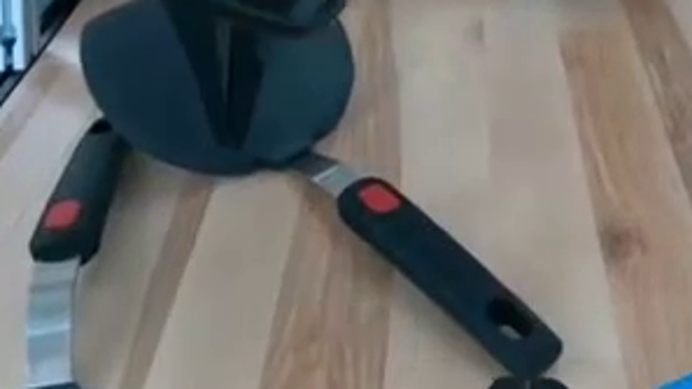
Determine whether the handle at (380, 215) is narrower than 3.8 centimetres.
yes

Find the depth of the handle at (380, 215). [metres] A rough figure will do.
0.31 metres

